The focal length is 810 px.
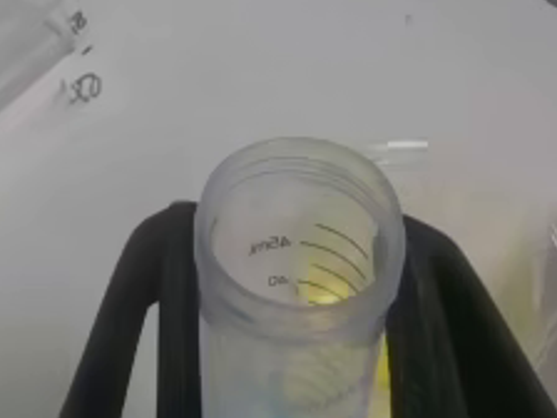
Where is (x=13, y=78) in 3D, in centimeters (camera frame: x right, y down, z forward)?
(-12.3, -6.0, 37.2)

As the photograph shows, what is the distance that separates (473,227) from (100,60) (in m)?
0.187

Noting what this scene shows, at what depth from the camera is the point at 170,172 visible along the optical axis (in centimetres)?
35.7

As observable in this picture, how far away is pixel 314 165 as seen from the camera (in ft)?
0.405

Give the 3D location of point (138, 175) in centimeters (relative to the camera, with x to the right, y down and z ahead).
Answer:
(-6.2, -1.4, 35.5)

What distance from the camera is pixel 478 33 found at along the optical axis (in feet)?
1.332

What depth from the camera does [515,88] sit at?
39.2 cm

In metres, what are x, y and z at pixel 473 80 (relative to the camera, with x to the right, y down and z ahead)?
(0.091, -0.059, 0.393)

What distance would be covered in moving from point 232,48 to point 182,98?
0.121ft

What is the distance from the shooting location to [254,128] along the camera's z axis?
37.1 centimetres

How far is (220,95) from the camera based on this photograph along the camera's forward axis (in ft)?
1.243

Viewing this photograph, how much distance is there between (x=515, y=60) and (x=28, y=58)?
0.756ft

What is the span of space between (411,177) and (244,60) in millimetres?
97

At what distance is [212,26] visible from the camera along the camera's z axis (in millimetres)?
398

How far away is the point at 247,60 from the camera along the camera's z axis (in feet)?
1.278

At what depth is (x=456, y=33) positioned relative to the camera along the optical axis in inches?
15.95

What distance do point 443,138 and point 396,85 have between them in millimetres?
34
